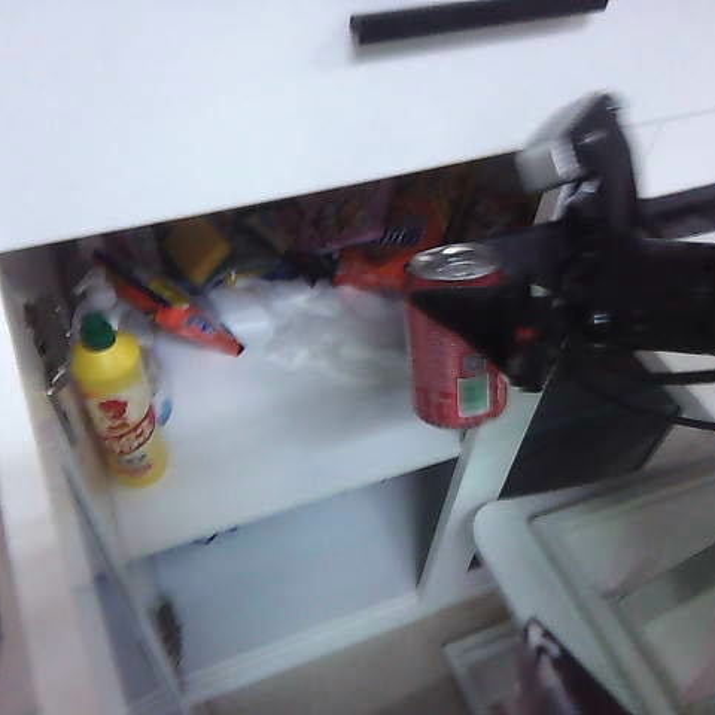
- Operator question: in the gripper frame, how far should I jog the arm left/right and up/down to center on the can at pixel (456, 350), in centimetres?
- 8.7 cm right and 11.0 cm down
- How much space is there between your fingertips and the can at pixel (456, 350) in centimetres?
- 32.1 cm
